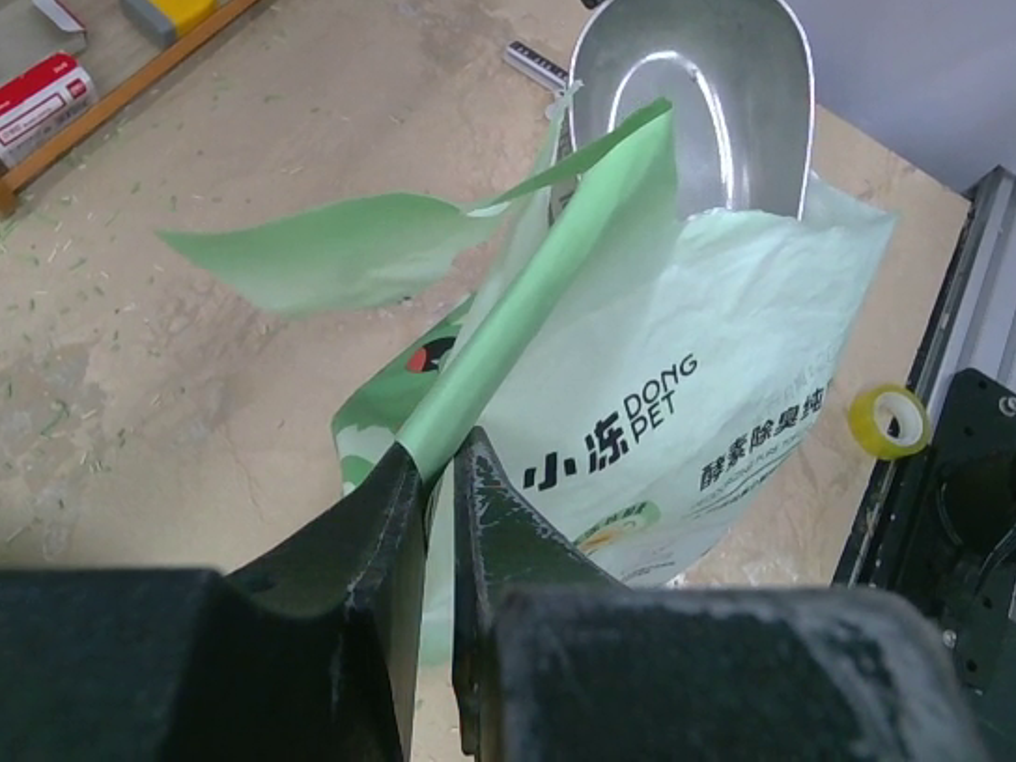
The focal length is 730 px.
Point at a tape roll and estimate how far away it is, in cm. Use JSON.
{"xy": [886, 419], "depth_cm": 48.3}
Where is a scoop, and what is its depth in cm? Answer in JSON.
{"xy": [708, 73], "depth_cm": 25.0}
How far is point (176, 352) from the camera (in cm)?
41.2
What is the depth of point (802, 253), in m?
0.22
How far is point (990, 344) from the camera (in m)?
0.52
